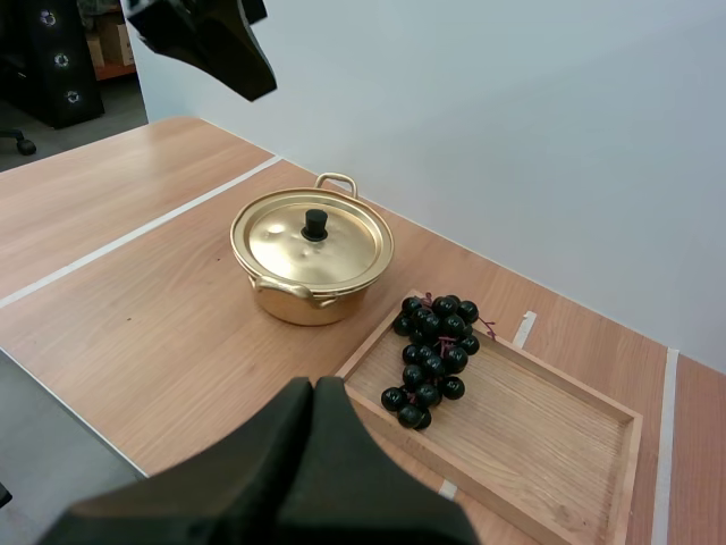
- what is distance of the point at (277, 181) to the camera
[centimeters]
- 66.6 centimeters
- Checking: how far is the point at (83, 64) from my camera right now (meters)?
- 1.853 meters
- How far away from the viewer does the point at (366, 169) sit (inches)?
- 25.0 inches
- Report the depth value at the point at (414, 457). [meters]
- 0.380 meters
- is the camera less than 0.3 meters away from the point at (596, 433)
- no
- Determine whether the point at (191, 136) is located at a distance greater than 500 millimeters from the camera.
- yes
